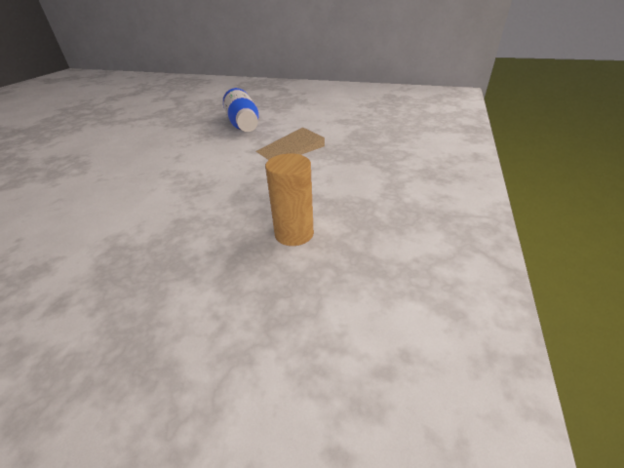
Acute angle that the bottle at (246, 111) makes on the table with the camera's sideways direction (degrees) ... 70 deg
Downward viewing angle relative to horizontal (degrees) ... 39 deg
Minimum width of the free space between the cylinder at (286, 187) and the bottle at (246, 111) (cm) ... 22.9 centimetres
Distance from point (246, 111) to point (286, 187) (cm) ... 26.6 centimetres
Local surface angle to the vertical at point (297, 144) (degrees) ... 81 deg
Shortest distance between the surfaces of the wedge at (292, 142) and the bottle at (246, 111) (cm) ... 4.7 centimetres
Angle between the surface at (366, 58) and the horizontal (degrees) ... 90 deg
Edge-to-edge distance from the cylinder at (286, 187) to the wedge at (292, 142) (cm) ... 12.8 centimetres
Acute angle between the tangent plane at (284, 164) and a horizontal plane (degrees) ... 0 deg
